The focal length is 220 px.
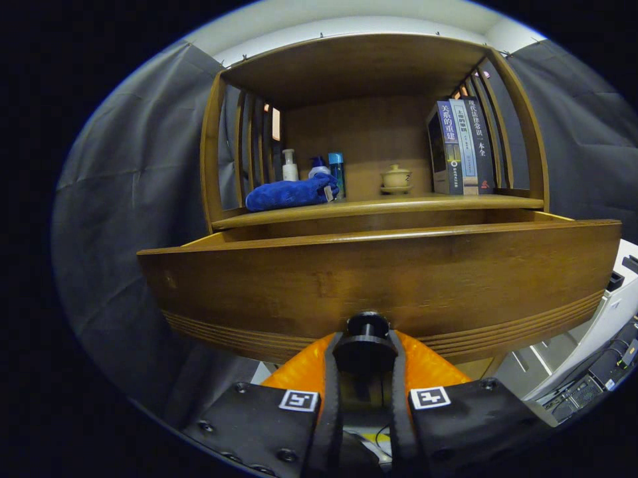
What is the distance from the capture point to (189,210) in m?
0.91

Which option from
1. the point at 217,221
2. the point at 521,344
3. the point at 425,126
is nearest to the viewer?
the point at 521,344

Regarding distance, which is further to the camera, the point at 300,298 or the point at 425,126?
the point at 425,126

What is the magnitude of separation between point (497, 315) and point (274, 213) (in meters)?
0.32

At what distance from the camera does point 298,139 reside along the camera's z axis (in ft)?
2.10

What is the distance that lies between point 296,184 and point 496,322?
0.41 metres

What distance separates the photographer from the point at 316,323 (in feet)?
0.50

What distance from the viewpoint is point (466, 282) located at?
0.12m

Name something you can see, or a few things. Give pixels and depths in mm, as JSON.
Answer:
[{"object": "tabletop", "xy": [373, 207], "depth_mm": 280}, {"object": "drawer", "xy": [379, 279], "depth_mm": 132}]

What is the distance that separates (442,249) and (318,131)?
0.65m

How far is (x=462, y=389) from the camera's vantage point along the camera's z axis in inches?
1.94

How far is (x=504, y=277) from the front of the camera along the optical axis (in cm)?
10.8

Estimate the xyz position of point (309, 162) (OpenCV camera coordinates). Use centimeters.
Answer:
(-3.9, -27.5, 64.9)

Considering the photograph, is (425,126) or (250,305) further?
(425,126)

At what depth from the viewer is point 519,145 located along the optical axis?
0.60 m

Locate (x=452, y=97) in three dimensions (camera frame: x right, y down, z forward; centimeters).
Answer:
(36.5, -50.9, 42.9)

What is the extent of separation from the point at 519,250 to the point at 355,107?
0.67m

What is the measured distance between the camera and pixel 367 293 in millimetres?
137
